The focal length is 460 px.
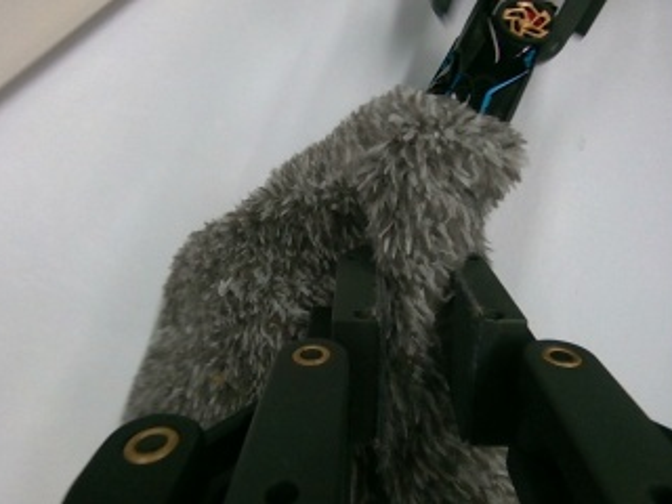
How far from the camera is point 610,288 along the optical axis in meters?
0.191

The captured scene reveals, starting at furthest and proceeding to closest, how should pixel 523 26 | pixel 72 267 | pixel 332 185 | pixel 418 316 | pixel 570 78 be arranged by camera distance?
1. pixel 570 78
2. pixel 72 267
3. pixel 523 26
4. pixel 332 185
5. pixel 418 316

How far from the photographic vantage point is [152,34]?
0.227 meters

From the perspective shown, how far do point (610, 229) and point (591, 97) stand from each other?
7.5 centimetres

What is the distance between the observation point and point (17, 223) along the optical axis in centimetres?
19.0

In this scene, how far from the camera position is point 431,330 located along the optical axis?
90mm

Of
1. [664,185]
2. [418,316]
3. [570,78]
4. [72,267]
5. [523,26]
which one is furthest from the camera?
[570,78]

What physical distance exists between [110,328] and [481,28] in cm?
17.7

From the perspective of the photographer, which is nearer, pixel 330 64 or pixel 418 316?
pixel 418 316

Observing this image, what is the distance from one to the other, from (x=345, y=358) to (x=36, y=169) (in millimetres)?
187

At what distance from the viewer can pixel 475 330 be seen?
7.7 centimetres

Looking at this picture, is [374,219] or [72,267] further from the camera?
[72,267]

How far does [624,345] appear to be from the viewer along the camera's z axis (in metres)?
0.182

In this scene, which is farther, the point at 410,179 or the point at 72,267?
the point at 72,267

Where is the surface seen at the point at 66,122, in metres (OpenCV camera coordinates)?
(-0.118, -0.057, 0.207)

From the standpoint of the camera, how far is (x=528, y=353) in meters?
0.071

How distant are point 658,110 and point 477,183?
0.199 m

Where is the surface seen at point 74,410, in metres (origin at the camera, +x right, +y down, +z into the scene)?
(-0.091, 0.056, 0.165)

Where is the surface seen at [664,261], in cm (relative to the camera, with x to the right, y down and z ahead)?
(15.0, 0.4, 19.6)

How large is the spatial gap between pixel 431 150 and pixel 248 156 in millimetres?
126

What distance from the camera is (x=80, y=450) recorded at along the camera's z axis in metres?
0.161

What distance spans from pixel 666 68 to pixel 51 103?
0.311 m

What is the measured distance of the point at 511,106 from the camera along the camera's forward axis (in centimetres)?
15.9
